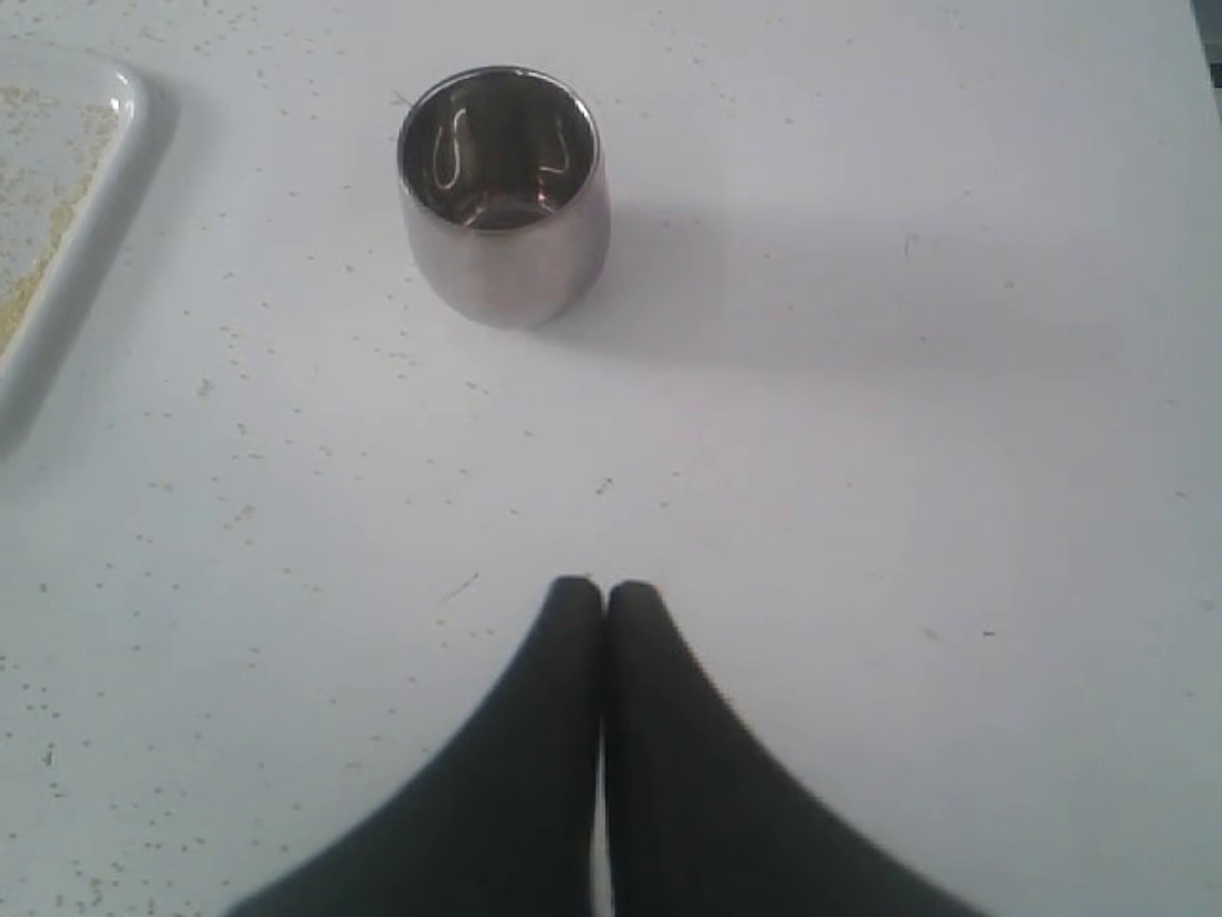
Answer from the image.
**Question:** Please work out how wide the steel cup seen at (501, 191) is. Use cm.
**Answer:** 6.7

